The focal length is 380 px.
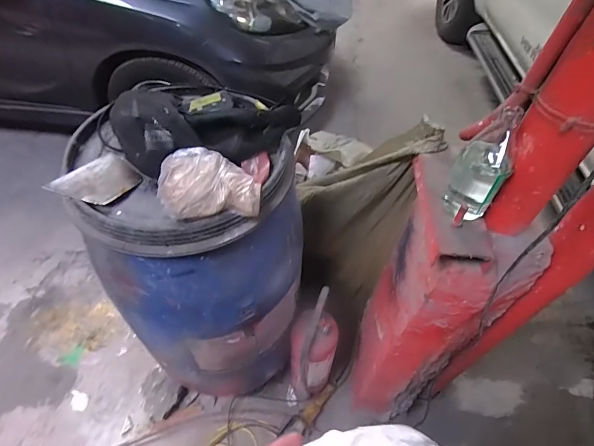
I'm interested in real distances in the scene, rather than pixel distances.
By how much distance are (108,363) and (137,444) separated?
32.6 cm

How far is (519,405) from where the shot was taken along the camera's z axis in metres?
1.44

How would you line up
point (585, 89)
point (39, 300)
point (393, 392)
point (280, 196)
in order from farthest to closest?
point (39, 300) > point (393, 392) > point (280, 196) > point (585, 89)

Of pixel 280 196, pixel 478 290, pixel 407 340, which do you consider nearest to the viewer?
pixel 478 290

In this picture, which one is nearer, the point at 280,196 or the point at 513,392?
the point at 280,196

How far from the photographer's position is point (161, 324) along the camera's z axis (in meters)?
0.79

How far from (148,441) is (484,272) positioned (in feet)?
4.14

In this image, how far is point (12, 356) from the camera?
144.7 cm

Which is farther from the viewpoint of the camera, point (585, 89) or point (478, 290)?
point (478, 290)

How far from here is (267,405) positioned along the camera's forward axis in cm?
134.5

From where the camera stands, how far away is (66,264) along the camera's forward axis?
1.74 metres

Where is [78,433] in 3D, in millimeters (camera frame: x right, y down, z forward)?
(-762, 735, 1319)

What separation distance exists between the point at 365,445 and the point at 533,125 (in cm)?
42.2

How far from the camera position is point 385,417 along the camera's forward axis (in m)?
1.27

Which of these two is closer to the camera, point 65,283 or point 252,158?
point 252,158

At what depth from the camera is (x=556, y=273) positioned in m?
0.63

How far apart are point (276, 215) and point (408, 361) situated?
473 millimetres

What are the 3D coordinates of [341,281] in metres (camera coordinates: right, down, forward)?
(0.133, 0.177, 1.132)

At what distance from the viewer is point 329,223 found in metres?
0.97

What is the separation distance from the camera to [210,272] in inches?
26.31

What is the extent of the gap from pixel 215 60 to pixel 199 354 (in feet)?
4.98

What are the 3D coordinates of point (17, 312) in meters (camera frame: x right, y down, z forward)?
(-1.164, 0.373, 1.575)

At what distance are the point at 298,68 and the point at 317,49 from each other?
0.18 meters
